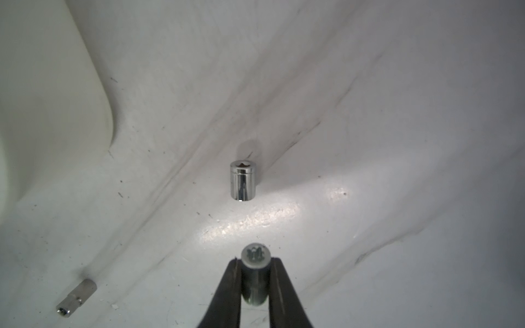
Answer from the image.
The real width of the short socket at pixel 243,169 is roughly 1.6 cm.
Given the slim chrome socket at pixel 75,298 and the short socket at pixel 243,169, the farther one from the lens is the slim chrome socket.
